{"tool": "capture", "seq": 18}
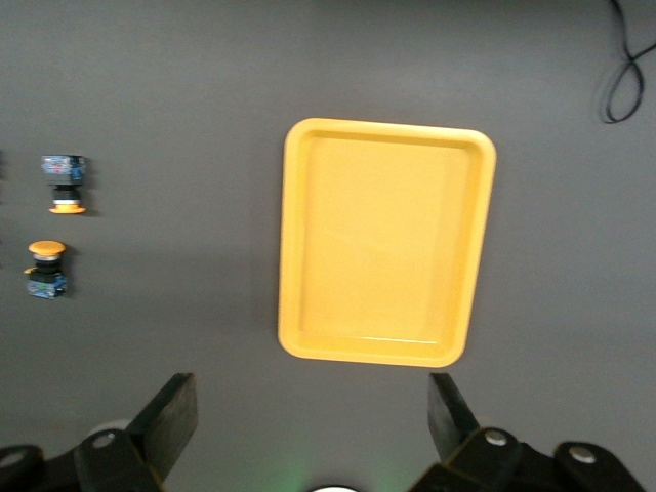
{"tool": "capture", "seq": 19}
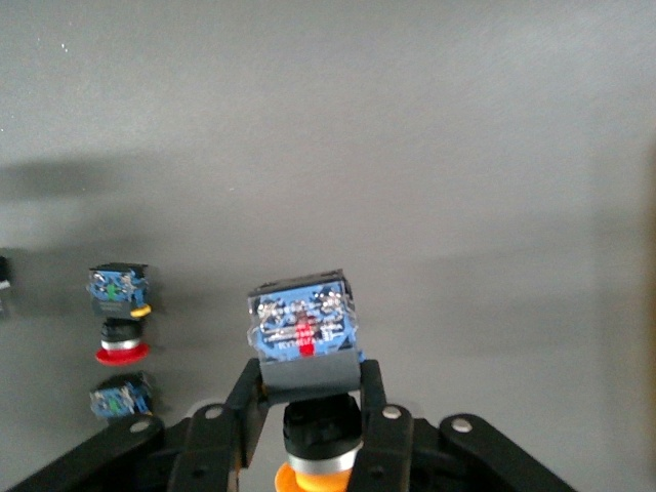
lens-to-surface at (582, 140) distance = 11.4 inches
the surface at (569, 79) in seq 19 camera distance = 11.1 inches
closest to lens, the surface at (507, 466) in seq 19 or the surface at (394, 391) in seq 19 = The surface at (507, 466) in seq 19
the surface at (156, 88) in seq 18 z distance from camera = 20.3 inches
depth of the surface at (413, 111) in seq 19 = 11.5 inches
